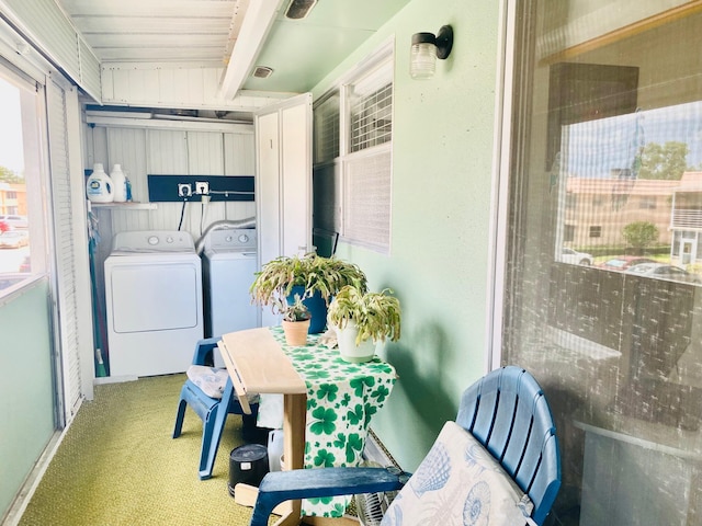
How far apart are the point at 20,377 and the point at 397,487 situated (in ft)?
6.19

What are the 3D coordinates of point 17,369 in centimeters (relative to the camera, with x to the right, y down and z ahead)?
(-154, 49, 225)

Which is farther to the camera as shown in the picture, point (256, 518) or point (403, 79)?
point (403, 79)

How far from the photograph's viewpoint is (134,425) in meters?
3.07

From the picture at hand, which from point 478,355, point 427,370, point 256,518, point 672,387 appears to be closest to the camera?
point 672,387

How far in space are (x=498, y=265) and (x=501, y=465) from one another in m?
0.58

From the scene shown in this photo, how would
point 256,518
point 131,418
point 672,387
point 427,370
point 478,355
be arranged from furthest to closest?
point 131,418, point 427,370, point 478,355, point 256,518, point 672,387

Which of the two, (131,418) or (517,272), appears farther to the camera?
(131,418)

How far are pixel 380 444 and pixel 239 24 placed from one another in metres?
2.49

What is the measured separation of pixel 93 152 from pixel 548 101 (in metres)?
3.99

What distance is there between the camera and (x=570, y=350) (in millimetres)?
1224

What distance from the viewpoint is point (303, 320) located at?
225cm

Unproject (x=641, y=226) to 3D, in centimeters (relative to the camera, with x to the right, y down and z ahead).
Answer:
(60, -8, 101)

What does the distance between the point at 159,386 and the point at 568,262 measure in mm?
3332

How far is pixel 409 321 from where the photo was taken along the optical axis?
2.23 metres

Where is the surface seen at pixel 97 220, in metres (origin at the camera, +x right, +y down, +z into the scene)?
(-2.11, -0.35, 4.06)

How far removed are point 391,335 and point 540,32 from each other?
124 centimetres

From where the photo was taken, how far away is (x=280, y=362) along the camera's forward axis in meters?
2.03

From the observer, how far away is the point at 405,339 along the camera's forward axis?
2.29m

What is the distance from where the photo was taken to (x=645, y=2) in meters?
0.99

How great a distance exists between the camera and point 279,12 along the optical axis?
219cm

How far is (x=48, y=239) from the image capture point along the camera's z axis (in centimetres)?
285

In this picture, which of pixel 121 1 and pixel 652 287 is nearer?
pixel 652 287
